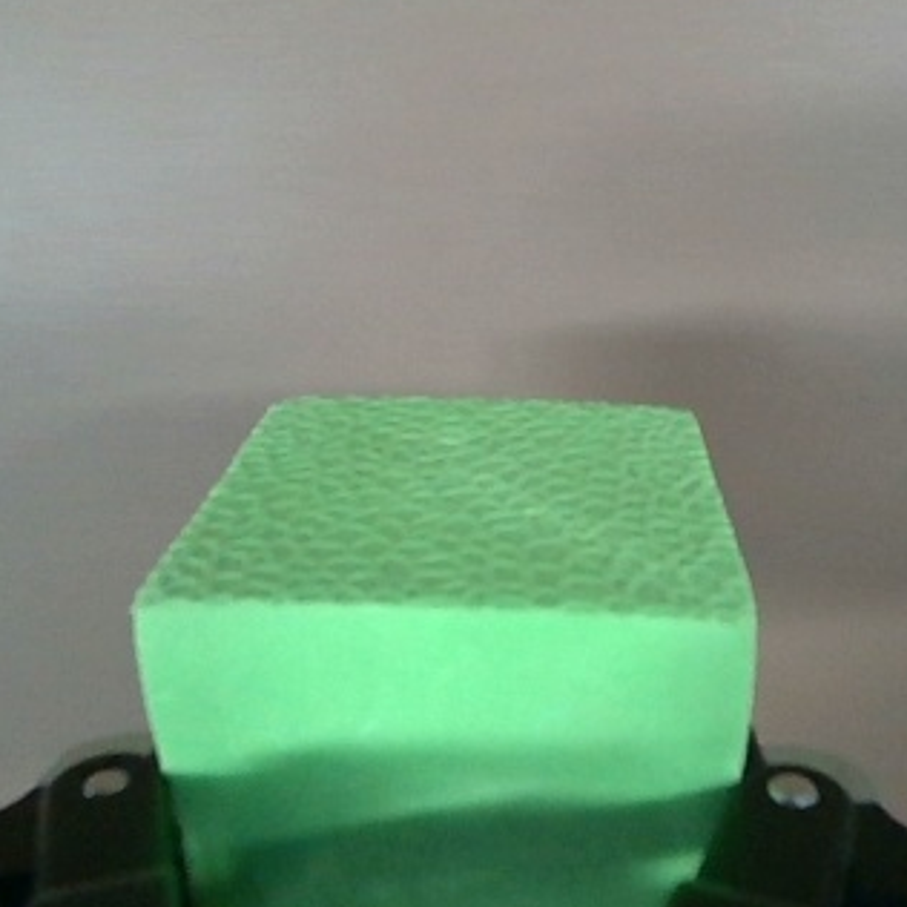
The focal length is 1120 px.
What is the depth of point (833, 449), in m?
0.256
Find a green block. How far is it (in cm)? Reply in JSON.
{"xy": [446, 630], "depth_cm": 10.4}
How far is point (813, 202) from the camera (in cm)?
25.0
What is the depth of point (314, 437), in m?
0.143
